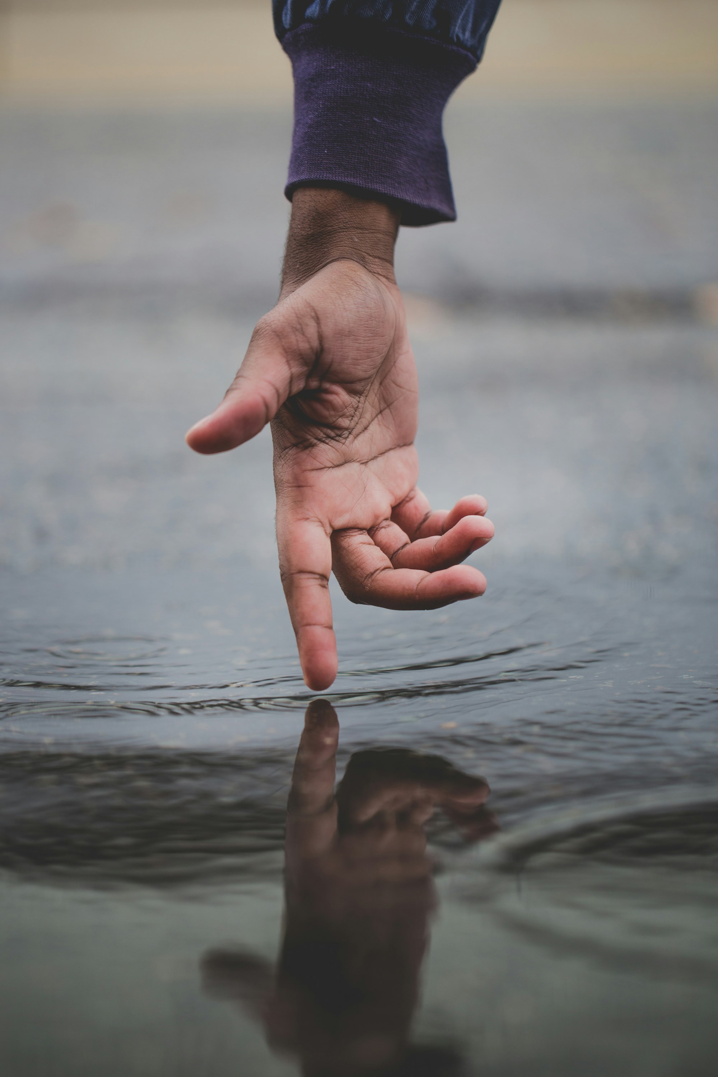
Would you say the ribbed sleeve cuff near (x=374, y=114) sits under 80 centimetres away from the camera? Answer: yes
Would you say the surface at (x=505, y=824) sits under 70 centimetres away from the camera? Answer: yes
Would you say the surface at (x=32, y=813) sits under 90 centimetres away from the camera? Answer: yes
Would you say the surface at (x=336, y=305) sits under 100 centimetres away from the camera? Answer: yes
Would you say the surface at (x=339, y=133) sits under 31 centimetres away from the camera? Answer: no
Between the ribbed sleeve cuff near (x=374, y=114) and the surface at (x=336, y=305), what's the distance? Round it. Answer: approx. 9 centimetres
